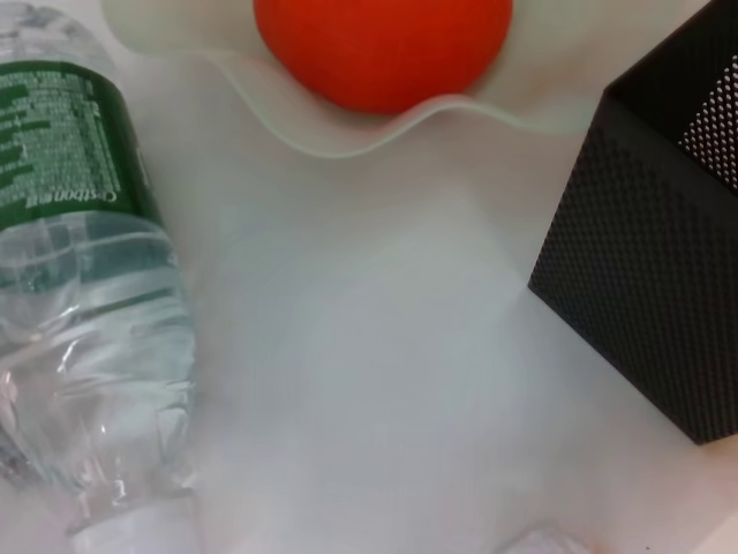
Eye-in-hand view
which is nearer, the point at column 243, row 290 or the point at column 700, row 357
the point at column 700, row 357
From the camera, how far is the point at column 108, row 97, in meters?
0.221 m
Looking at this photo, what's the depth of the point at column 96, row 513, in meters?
0.180 m
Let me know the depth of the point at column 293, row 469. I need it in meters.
0.219 m
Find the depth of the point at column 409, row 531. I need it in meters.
0.210 m
